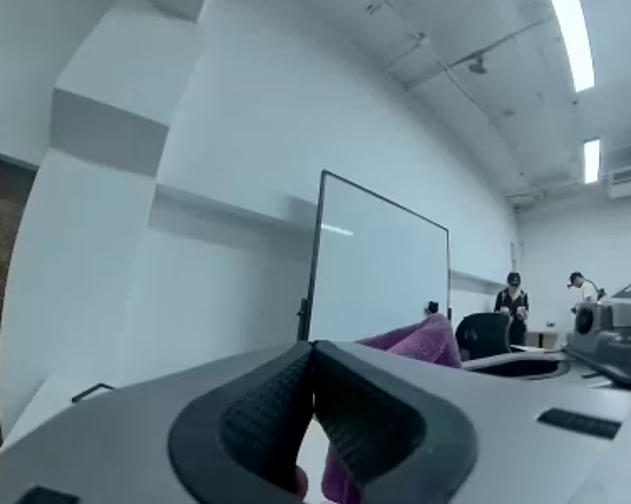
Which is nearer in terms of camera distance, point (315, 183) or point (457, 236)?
point (315, 183)

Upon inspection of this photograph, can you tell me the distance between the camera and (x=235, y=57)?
102.0 cm

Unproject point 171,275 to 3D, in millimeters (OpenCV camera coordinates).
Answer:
(-594, 107, 966)

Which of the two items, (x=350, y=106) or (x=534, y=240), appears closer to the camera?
(x=350, y=106)

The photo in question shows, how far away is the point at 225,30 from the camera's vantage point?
98.6 centimetres

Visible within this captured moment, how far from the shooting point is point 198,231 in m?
1.039

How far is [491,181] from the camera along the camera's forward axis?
3393 mm

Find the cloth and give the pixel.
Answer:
(409,342)

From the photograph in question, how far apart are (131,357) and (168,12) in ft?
4.560

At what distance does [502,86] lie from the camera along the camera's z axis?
6.246 feet

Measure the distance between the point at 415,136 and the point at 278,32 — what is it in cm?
142.2

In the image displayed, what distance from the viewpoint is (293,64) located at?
1.247 meters

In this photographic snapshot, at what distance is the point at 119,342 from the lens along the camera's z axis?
0.686 meters

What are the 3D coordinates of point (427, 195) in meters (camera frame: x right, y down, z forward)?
(0.949, -0.467, 1.988)

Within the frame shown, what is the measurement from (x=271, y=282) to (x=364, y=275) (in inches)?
17.71

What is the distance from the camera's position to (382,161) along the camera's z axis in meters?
1.644

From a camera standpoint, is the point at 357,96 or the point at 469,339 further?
the point at 357,96

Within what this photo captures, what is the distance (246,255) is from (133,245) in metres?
0.520
